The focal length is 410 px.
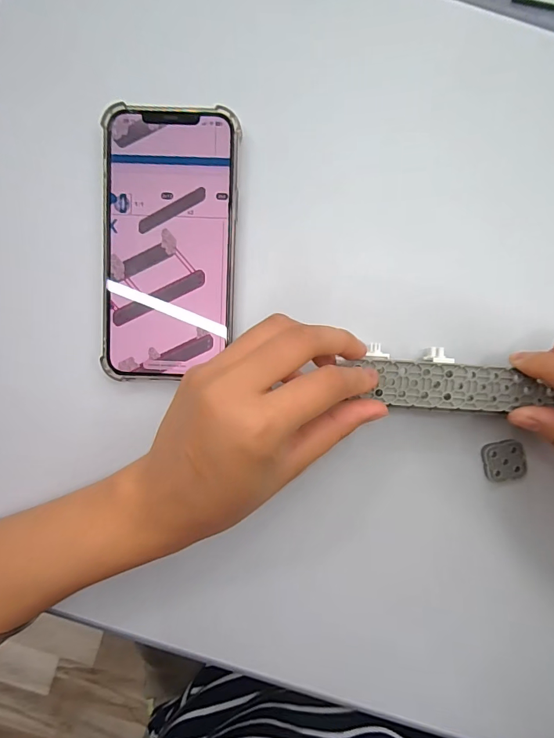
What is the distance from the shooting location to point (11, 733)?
37.83 inches

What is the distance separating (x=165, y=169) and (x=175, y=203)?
20mm

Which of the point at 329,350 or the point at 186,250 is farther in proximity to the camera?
the point at 186,250

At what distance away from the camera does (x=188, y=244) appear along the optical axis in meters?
0.247

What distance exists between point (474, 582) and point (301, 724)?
0.155 meters

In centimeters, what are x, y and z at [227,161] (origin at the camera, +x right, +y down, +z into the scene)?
(-3.0, -12.5, 24.3)

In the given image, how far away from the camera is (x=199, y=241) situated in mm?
246

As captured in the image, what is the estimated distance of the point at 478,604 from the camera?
0.279 metres

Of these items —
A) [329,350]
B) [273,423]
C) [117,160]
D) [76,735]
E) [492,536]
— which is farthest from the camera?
[76,735]

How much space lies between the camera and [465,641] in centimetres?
28.1

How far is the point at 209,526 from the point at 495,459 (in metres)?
0.184

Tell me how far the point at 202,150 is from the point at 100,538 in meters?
0.223

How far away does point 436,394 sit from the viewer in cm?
22.6

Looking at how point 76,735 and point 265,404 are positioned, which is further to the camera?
point 76,735

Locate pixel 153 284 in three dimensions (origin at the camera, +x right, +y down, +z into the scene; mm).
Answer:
(-76, -52, 250)

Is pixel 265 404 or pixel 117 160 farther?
pixel 117 160

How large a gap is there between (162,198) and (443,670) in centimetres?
36.5

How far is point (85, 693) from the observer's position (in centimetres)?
95.8

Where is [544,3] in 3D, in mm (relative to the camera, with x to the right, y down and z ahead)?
(164, -224, 249)

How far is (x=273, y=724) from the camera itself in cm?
28.1

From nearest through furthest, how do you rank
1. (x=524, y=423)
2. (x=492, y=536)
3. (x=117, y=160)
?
(x=524, y=423), (x=117, y=160), (x=492, y=536)

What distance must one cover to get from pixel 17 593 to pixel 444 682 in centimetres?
28.0

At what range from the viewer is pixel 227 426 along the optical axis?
16.8 centimetres
